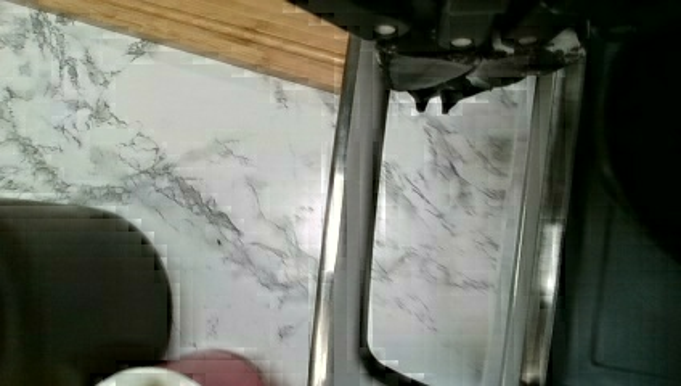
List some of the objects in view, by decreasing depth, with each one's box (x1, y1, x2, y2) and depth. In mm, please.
- wooden cutting board: [14, 0, 347, 92]; 359 mm
- dark gray round object: [0, 199, 172, 386]; 296 mm

